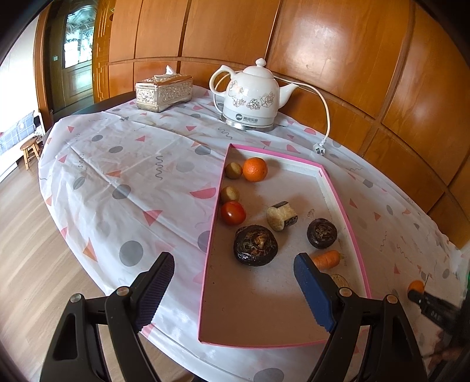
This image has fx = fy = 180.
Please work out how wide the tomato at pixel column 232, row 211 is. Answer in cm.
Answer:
2.8 cm.
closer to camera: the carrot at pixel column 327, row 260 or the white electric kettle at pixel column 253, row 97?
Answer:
The carrot.
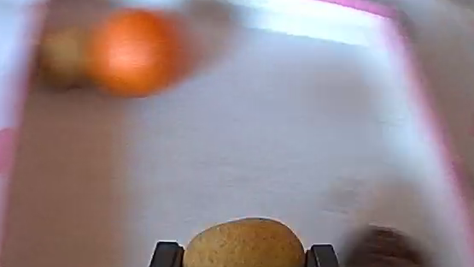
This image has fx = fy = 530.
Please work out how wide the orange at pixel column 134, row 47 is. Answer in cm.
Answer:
3.9 cm.
